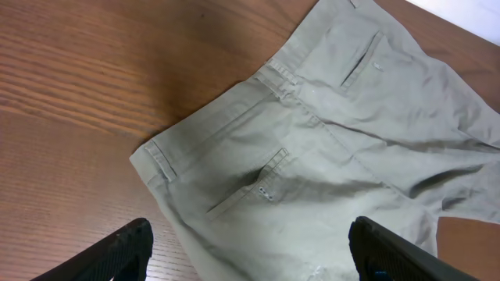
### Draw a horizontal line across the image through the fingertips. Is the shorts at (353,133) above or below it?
Above.

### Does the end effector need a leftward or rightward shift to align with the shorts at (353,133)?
Right.

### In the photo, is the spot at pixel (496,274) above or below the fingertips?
Below.

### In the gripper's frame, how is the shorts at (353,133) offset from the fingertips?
Right by 15.6 cm, then down by 8.9 cm, then forward by 28.4 cm.

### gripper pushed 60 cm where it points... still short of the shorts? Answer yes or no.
No.

